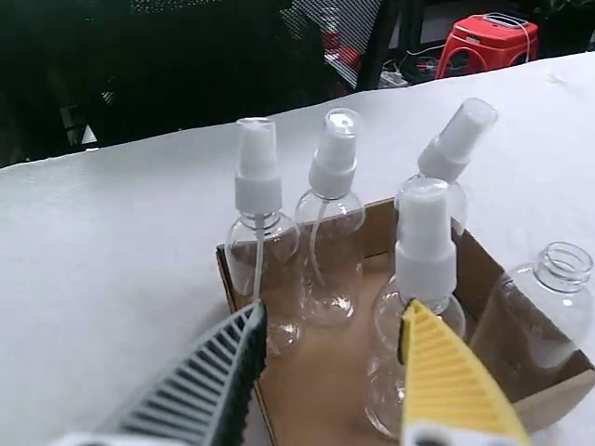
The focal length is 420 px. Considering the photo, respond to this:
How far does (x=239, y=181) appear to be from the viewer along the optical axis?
0.198 metres

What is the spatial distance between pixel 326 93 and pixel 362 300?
1.386 ft

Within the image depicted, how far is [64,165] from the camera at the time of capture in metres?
0.462

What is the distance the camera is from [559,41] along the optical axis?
58.29 inches

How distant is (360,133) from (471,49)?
4.489 ft

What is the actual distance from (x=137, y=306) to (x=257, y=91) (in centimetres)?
39.0

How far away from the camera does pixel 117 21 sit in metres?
0.487

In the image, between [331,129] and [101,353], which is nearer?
[331,129]

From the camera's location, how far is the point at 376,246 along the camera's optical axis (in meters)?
0.339

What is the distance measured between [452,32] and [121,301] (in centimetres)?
172.0

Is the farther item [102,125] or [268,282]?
[102,125]

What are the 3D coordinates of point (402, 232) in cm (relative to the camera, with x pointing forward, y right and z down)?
(15.7, 3.9, 0.3)

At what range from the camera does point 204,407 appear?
0.281 ft

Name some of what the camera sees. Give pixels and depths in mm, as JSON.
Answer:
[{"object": "red stool", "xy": [488, 38], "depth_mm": 1521}]

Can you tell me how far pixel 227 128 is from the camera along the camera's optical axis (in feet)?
1.666

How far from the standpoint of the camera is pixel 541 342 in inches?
7.66

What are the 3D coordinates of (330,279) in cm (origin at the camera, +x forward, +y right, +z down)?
(27.6, 2.1, 3.7)

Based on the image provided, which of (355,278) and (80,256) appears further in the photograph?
(80,256)
